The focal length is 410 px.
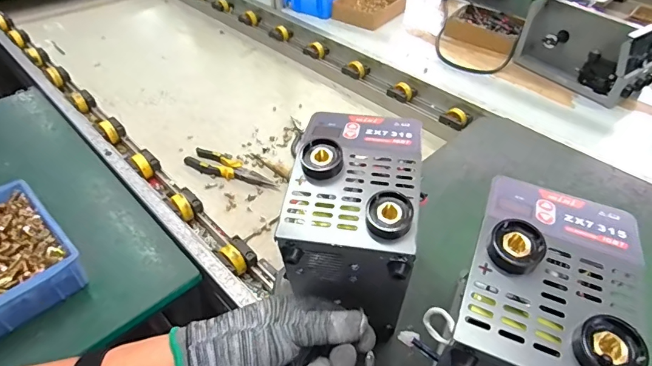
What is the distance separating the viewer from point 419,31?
3.674ft

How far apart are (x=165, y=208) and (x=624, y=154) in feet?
2.717

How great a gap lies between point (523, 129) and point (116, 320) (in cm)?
72.7

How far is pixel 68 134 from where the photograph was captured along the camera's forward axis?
2.482ft

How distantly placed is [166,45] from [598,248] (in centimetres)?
122.8

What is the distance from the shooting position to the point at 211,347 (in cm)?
33.5

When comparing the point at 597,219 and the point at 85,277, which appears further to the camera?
the point at 85,277

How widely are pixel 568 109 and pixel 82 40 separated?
1316mm

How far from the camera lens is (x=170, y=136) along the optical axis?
0.885 m

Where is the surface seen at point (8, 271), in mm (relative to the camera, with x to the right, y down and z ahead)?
(-381, 106, 517)

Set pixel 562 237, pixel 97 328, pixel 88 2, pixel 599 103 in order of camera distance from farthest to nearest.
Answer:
pixel 88 2
pixel 599 103
pixel 97 328
pixel 562 237

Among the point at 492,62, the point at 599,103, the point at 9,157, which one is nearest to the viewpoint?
the point at 9,157

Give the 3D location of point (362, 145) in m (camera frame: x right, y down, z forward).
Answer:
(0.035, -0.036, 0.393)

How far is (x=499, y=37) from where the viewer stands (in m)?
1.014

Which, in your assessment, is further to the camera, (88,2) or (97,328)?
(88,2)

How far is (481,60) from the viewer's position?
990 millimetres

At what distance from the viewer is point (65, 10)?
136.5cm

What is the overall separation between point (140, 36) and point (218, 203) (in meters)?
0.813

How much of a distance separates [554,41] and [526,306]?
82.6 centimetres

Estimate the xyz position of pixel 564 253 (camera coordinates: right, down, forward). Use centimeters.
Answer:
(17.8, 5.3, 30.3)

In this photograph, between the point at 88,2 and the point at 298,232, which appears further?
the point at 88,2

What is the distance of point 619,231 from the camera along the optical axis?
0.315 metres

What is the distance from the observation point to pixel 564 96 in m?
0.872
